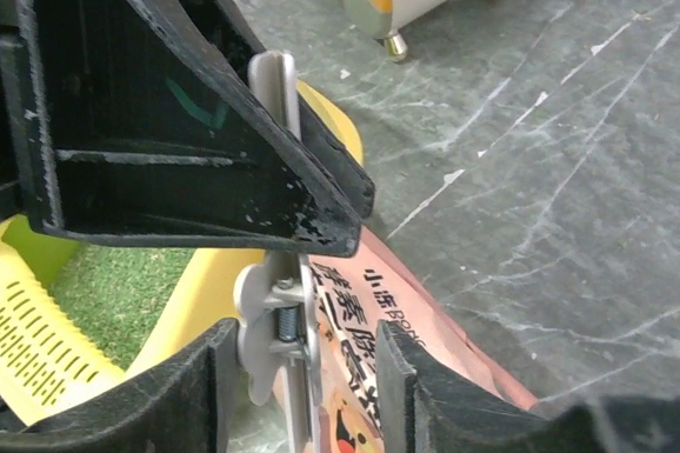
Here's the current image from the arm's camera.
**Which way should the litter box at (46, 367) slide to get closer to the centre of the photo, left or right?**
Right

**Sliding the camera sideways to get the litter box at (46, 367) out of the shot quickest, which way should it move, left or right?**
Right

